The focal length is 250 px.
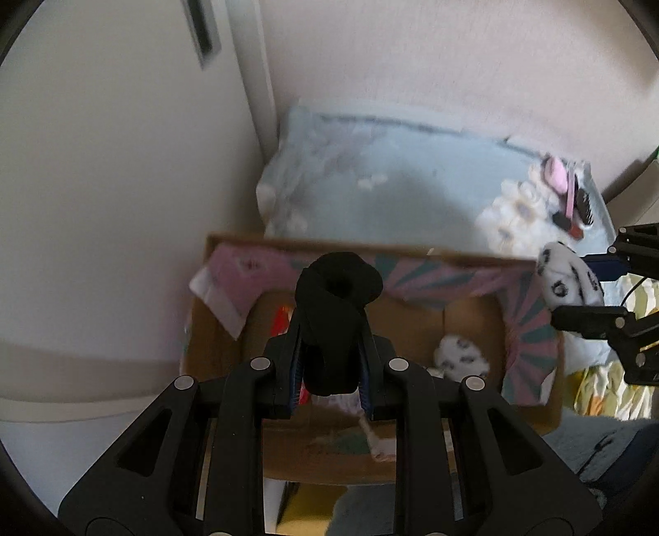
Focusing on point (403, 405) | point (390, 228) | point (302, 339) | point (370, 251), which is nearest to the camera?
point (403, 405)

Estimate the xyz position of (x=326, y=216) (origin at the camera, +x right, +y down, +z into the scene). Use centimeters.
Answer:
(-0.2, -5.8, 27.3)

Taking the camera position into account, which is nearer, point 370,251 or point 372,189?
point 370,251

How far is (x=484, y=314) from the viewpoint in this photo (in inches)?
10.25

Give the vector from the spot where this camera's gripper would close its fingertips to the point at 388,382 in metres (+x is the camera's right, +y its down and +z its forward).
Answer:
(0.020, 0.001, -0.056)

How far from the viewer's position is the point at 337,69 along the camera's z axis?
10.67 inches

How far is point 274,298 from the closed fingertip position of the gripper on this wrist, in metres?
0.155

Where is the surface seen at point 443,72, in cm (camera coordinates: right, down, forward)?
(17.8, -30.5, 27.2)

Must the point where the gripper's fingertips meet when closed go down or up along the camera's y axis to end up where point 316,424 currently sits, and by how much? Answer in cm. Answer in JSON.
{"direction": "down", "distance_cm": 11.9}

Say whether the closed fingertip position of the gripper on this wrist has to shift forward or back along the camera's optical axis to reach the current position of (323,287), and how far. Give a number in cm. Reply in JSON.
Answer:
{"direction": "back", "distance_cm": 2.5}

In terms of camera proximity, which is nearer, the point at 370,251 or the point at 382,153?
the point at 370,251

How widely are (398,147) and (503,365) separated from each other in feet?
1.047

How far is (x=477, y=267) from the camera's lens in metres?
0.197

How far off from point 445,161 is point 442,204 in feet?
0.276

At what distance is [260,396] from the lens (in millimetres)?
69

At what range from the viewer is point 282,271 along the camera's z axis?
0.238 metres

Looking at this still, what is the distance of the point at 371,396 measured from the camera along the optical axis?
70 millimetres

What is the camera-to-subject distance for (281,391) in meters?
0.072

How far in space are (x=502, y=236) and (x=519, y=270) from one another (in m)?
0.093

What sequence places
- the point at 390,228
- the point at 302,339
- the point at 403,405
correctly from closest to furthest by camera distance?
1. the point at 403,405
2. the point at 302,339
3. the point at 390,228

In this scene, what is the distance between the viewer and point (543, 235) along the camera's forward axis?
27.3cm

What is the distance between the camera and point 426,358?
247 millimetres

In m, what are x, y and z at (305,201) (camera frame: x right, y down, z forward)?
(-0.025, -0.077, 0.280)

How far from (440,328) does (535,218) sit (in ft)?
0.788

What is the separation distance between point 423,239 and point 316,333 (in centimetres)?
20.8

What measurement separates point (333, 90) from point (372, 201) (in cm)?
19.0
